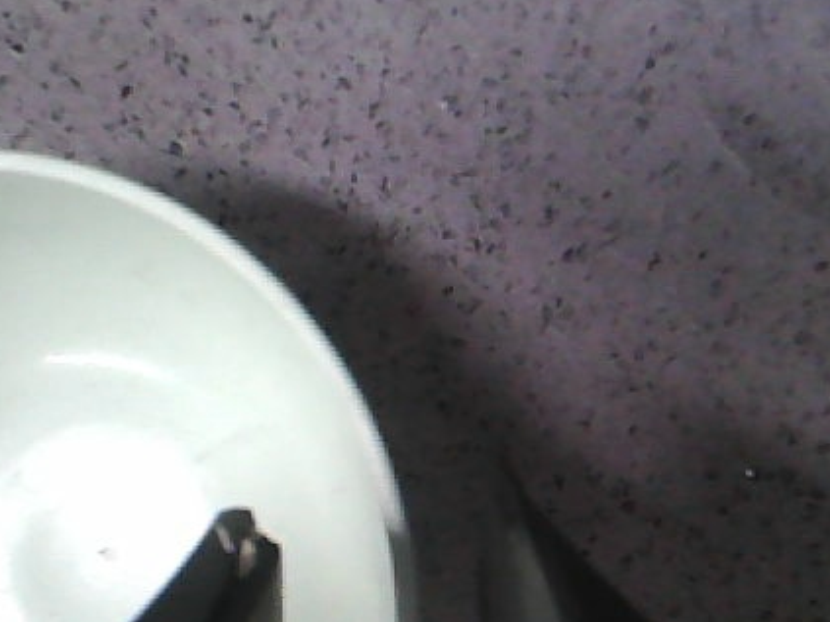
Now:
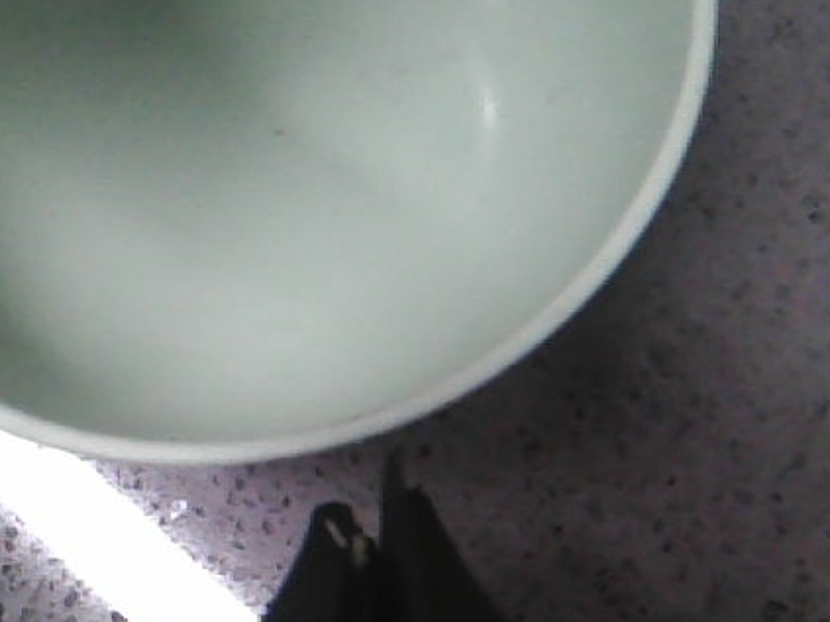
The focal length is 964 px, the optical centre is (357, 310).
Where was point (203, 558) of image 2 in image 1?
out of view
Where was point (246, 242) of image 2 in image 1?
out of view
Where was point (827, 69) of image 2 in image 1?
[603, 348]
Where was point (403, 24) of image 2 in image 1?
[183, 411]
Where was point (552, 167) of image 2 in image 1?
[342, 592]
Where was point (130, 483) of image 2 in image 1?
out of view
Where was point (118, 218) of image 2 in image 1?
out of view
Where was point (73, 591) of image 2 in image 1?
out of view
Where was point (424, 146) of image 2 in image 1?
hidden
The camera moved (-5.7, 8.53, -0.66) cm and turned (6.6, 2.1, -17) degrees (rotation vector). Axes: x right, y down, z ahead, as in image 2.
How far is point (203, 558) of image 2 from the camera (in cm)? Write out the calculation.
In image 1: out of view, so can't triangulate
Estimated depth ≈ 16.8 cm
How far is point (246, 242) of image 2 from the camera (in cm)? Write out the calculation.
In image 1: out of view, so can't triangulate
Estimated depth ≈ 18.1 cm
